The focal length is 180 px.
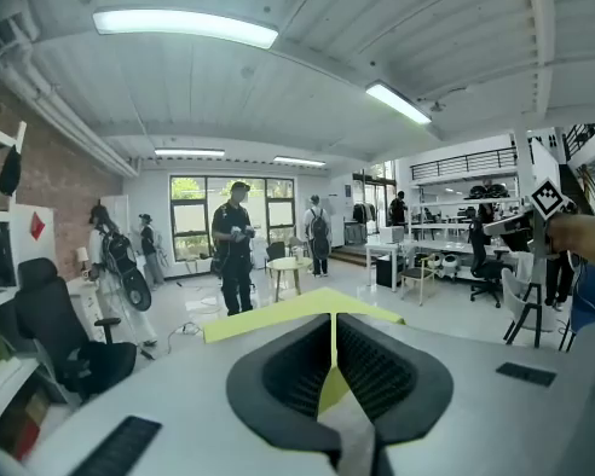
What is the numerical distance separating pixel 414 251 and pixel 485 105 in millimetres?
3843

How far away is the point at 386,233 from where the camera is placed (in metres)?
3.870

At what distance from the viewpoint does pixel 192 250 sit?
676.7 centimetres

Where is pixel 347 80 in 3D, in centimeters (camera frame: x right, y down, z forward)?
(59.6, -217.9, 197.9)

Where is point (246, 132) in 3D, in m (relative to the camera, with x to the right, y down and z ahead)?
(-1.295, -2.461, 4.033)

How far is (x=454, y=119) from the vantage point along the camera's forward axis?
283.4cm

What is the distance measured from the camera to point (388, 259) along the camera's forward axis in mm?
3922

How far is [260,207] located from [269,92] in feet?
17.065

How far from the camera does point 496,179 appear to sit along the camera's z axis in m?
2.660

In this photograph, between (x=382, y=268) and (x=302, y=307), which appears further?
(x=382, y=268)

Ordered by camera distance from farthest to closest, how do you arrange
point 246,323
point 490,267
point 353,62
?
point 490,267
point 353,62
point 246,323

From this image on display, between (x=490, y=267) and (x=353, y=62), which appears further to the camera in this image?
(x=490, y=267)

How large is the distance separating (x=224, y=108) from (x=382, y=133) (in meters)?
3.862

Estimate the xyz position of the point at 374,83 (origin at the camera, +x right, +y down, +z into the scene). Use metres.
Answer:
(0.890, -1.972, 1.763)

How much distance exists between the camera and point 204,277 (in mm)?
6355

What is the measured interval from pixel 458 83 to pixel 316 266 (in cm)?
540.2

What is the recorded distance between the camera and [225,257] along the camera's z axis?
2926mm

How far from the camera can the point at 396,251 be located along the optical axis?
11.318 feet

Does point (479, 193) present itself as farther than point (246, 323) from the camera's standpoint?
Yes

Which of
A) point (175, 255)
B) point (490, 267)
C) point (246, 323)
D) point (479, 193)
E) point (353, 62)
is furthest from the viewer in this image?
point (175, 255)

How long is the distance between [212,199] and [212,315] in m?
4.743

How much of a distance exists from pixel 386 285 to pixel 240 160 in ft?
20.994

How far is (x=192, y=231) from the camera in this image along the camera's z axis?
6726mm
